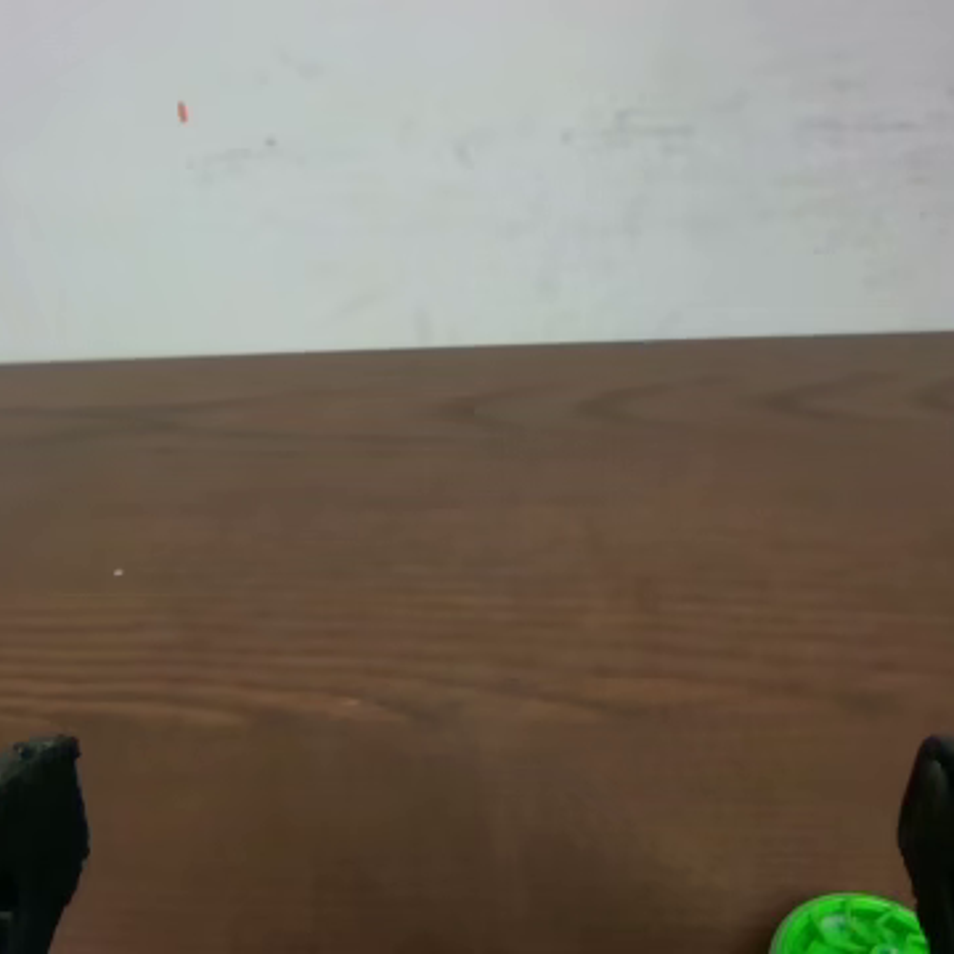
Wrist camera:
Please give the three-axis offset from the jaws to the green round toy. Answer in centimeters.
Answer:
10.2 right, then 13.1 down, then 8.1 forward
